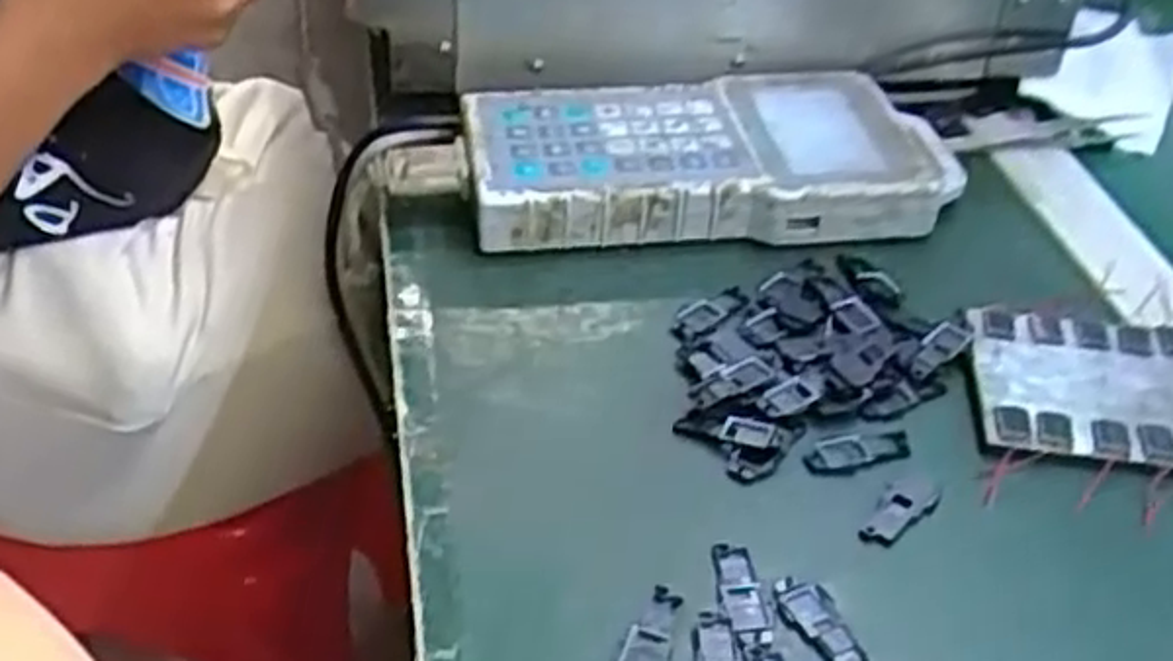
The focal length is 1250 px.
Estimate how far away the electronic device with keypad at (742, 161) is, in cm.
57.6
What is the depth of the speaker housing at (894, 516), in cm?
42.9
